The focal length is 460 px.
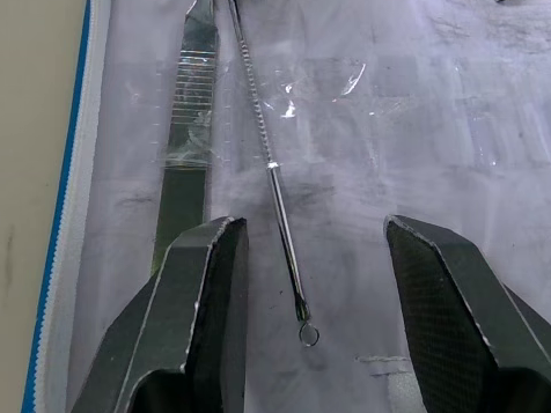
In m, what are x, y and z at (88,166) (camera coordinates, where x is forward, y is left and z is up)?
(0.107, 0.044, 0.010)

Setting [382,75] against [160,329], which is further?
[382,75]

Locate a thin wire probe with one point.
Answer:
[283,216]

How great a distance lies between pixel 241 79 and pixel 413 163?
0.160 ft

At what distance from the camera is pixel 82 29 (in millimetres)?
124

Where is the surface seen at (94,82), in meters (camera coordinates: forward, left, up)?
(0.115, 0.046, 0.032)

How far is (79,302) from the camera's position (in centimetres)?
9.8

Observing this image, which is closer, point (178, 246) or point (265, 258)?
point (178, 246)

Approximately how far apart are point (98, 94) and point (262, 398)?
0.271ft

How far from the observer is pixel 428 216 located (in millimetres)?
109

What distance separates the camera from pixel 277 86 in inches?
4.64

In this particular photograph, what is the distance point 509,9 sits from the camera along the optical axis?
0.13 m

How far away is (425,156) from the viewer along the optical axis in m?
0.11

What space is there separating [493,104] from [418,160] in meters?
0.03

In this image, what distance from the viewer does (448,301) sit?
69 mm

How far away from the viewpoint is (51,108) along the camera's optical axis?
0.380 ft

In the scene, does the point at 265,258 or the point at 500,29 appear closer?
the point at 265,258

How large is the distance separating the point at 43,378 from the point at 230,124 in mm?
69
